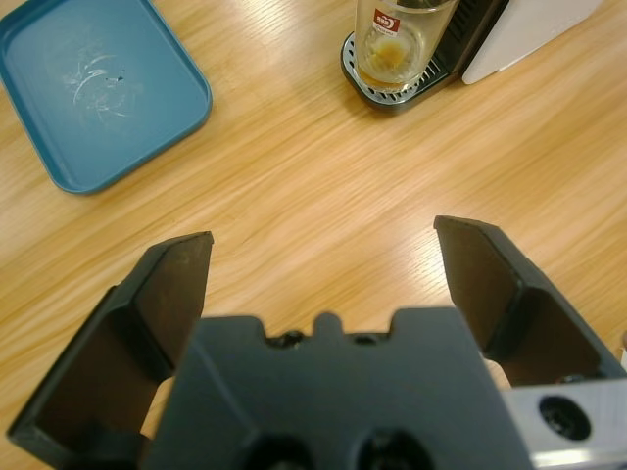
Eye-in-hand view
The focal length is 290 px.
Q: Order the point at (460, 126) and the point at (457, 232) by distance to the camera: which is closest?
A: the point at (457, 232)
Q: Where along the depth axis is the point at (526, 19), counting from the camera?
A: 8.5 inches
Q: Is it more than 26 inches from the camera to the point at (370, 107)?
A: no
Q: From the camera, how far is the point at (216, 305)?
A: 10.2 inches
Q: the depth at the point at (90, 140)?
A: 10.9 inches
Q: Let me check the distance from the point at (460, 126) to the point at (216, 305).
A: 11.2 inches
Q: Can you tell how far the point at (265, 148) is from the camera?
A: 10.9 inches
